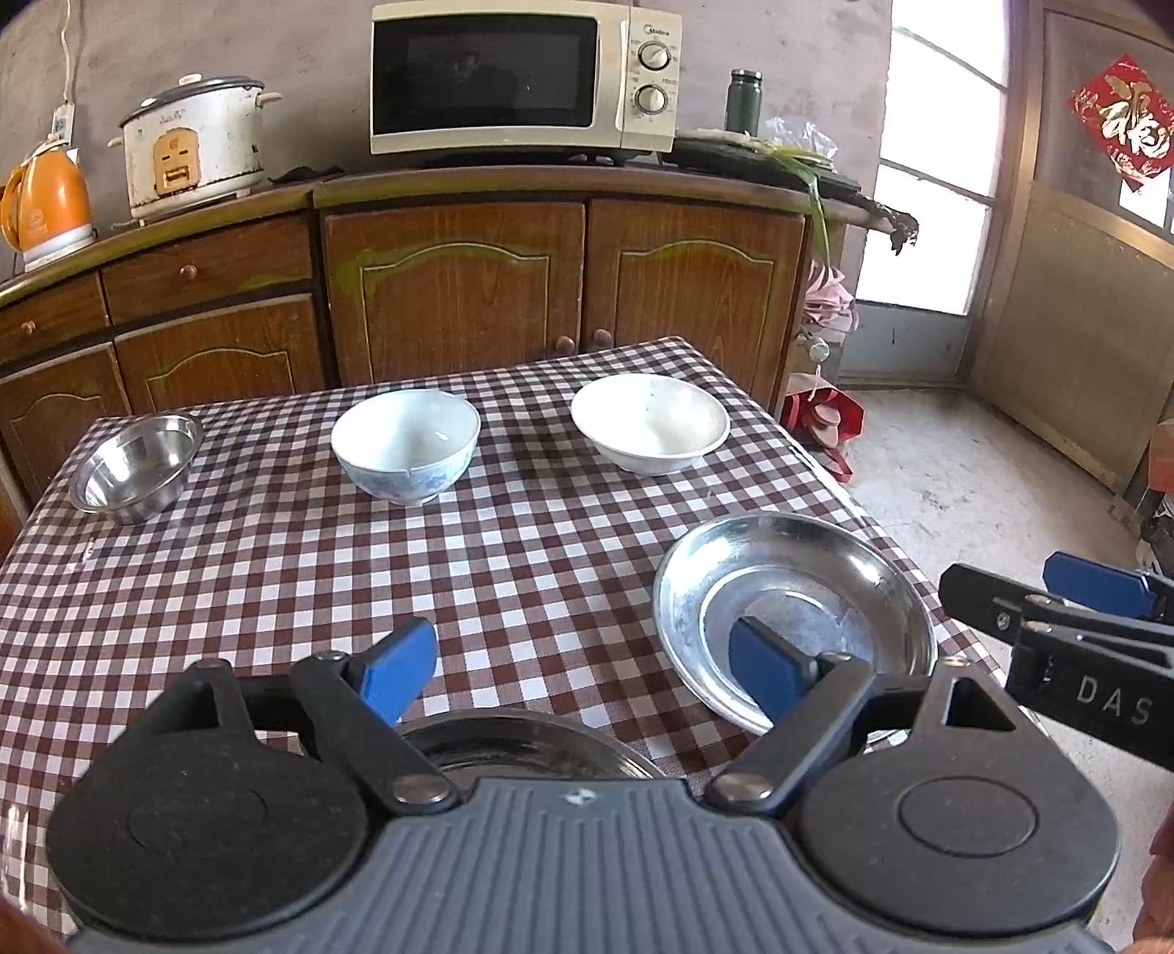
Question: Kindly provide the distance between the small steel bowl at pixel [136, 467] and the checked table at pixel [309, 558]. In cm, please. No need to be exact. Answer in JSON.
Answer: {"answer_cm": 28}

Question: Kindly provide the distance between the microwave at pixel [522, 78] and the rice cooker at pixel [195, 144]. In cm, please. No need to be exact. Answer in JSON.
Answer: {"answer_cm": 52}

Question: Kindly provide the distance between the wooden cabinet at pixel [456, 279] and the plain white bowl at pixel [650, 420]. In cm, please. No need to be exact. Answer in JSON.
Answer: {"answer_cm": 36}

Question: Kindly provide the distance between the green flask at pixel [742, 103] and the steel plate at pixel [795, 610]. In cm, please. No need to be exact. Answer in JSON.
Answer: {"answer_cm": 95}

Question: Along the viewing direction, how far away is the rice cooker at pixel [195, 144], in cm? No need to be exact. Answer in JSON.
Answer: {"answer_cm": 55}

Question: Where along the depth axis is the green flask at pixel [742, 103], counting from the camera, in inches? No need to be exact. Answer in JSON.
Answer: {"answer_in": 32}

